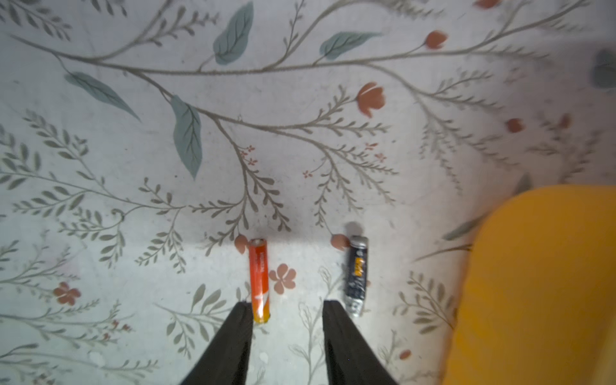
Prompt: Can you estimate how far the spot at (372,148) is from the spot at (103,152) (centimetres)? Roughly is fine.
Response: 15 cm.

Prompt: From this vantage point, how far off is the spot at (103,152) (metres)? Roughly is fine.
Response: 0.12 m.

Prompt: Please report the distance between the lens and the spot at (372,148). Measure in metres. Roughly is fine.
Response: 0.12 m.

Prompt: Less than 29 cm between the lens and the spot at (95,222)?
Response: Yes.

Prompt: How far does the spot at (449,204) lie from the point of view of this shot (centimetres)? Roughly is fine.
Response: 12 cm.

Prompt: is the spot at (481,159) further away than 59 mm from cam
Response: Yes.

